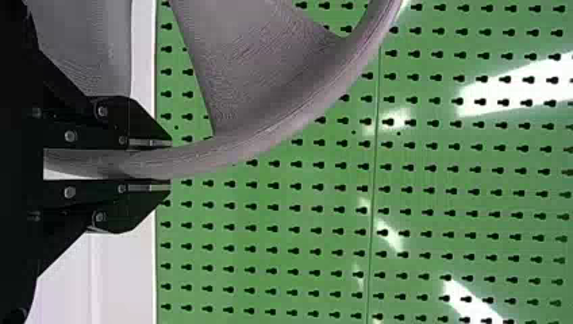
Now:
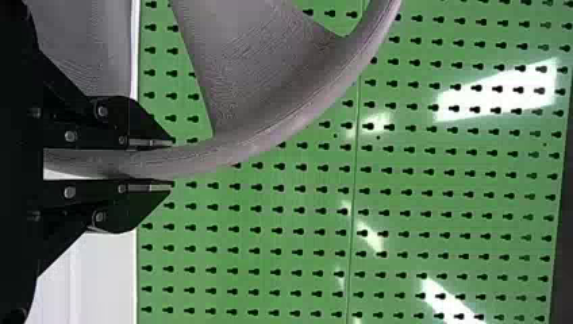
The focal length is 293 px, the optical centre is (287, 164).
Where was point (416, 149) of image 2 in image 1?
[440, 145]
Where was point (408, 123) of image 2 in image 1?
[431, 118]
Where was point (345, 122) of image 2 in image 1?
[364, 117]
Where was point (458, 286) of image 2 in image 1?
[485, 289]
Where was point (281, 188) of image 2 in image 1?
[298, 186]
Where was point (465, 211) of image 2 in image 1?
[493, 210]
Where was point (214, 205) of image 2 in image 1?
[230, 204]
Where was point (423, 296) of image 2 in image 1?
[447, 299]
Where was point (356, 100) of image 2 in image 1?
[375, 95]
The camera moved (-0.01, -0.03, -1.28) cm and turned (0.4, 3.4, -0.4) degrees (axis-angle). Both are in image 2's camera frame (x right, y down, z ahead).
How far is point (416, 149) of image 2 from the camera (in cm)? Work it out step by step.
Same point in image 1: (440, 145)
Lens distortion: small
Corrected for the turn = (440, 145) rotated by (-0.4, -3.4, 0.4) degrees = (419, 149)
Parallax in x = 419 - 416 = 3 px, too small to triangulate
Depth ≈ 67.6 cm
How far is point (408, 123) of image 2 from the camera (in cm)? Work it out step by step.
Same point in image 1: (431, 118)
Lens distortion: small
Corrected for the turn = (431, 118) rotated by (-0.4, -3.4, 0.4) degrees = (410, 122)
Parallax in x = 410 - 408 = 2 px, too small to triangulate
Depth ≈ 67.3 cm
